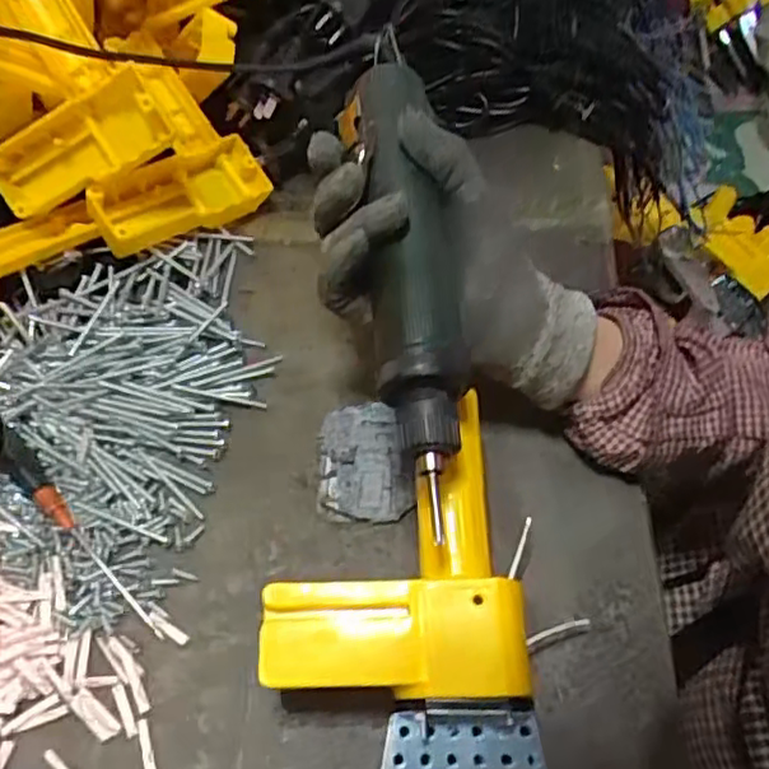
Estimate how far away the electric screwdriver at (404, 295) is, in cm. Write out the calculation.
Edges: (397, 61), (431, 481)
Physical span parallel to the image plane ≈ 20.2 cm
Apparent span = √((431 - 397)² + (481 - 61)²) = 421 px
Focal length ≈ 730 px
Distance from the camera = focal length × physical span / apparent span = 730 × 20.2 / 421 = 35.0 cm
